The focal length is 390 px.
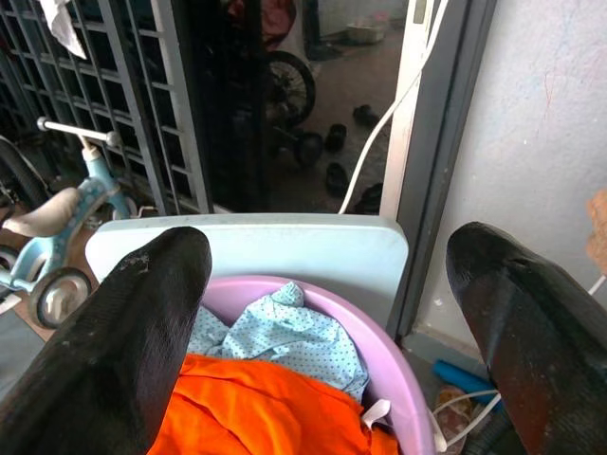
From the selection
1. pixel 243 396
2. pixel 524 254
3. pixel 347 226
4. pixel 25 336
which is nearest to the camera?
pixel 524 254

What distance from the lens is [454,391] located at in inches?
35.60

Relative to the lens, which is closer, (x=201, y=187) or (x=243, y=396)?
(x=243, y=396)

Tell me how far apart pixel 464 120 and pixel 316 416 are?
0.58 metres

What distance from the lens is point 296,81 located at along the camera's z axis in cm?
98.0

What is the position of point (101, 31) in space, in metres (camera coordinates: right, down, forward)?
(-0.583, -0.567, 1.095)

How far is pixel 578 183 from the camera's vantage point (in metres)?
0.65

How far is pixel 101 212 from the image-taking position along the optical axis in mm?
1316

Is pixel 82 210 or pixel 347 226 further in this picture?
pixel 82 210

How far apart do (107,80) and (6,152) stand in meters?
0.41

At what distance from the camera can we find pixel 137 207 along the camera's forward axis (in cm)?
139.1

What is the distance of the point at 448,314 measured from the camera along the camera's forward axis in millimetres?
923

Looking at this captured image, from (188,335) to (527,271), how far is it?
75 mm

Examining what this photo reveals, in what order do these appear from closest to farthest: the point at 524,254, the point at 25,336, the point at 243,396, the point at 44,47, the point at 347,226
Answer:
the point at 524,254, the point at 243,396, the point at 347,226, the point at 25,336, the point at 44,47

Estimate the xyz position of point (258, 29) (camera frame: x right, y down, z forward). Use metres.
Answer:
(-0.117, -0.503, 0.965)

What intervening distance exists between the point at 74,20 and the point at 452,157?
3.748ft

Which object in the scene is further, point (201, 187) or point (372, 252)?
point (201, 187)

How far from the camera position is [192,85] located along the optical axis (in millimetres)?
1027

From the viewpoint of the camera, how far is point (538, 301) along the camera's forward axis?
67mm

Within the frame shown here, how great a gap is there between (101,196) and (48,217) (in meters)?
0.17

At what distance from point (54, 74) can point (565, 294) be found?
5.552ft

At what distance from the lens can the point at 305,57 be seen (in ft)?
3.08

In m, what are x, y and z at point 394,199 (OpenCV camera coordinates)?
(0.220, -0.071, 0.948)
